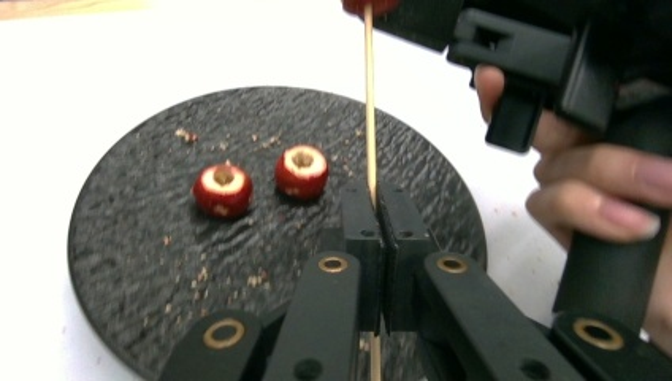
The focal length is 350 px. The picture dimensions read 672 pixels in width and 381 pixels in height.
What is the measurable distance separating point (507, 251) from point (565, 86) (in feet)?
0.43

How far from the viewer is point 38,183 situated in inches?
7.42

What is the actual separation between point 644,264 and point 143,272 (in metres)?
0.18

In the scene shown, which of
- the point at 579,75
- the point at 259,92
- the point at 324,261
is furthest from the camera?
the point at 259,92

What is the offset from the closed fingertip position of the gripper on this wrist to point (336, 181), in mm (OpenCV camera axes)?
(-9, -13, 104)

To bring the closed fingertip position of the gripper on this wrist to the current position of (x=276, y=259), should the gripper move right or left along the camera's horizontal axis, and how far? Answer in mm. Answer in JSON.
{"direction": "left", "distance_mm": 40}

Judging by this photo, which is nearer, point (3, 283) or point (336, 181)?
point (3, 283)

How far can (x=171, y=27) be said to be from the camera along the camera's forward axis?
334 millimetres

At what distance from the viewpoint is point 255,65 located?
312 mm

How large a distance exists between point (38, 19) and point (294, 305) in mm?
392

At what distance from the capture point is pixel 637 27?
0.11 metres

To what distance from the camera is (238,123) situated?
0.23m

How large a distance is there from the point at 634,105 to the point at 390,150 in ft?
0.44

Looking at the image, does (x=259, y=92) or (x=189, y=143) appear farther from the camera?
(x=259, y=92)

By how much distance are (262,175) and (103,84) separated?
154mm

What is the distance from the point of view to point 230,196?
174 millimetres

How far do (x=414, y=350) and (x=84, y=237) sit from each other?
0.15 metres

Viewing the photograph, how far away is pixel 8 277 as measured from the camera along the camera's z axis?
0.15m

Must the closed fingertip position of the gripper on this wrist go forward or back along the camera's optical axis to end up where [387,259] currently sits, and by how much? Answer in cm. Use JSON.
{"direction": "back", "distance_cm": 3.5}

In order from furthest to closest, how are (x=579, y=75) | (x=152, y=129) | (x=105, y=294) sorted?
(x=152, y=129)
(x=105, y=294)
(x=579, y=75)

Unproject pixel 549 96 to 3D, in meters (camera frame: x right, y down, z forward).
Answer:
(0.085, -0.038, 0.137)

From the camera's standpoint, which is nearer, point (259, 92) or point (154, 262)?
point (154, 262)

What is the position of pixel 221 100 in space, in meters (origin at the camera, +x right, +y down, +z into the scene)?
(-0.078, -0.061, 0.234)

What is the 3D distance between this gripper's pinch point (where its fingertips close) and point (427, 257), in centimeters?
4.5

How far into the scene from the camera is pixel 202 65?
29.7 cm

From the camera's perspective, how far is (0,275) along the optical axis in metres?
0.15

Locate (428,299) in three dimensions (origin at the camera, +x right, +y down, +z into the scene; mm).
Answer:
(18, 21, 66)
